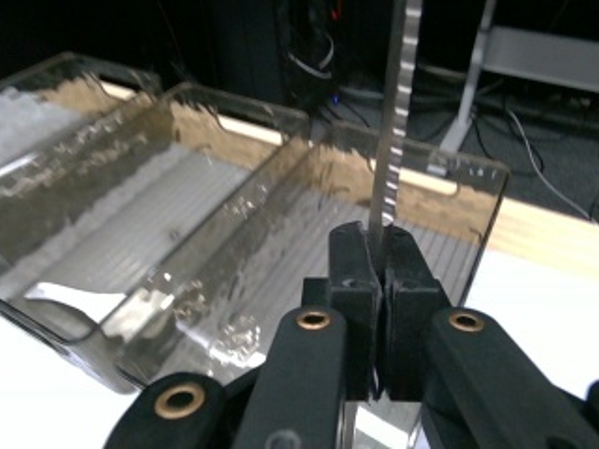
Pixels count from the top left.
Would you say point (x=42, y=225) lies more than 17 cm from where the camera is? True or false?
true
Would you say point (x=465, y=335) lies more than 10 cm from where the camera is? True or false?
false
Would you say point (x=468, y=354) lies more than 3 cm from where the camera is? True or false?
true
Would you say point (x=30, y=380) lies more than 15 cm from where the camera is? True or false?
true
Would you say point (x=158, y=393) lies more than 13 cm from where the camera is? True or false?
false
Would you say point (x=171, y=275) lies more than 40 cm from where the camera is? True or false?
false
